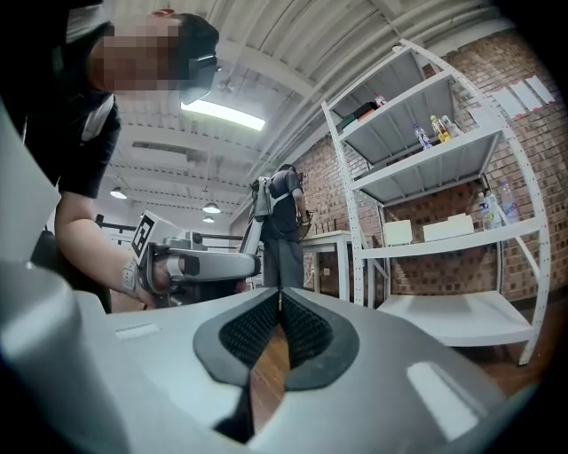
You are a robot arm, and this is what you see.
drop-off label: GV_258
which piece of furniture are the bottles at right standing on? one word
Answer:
shelf
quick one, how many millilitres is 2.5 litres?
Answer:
2.5 litres is 2500 millilitres.
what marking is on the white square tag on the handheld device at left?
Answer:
black-and-white fiducial-style pattern
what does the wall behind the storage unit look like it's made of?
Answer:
It looks like it's made of brick.
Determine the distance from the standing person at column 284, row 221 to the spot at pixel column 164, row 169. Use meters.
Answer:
approx 4.13m
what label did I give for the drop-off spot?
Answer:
The drop-off label is GV_258.
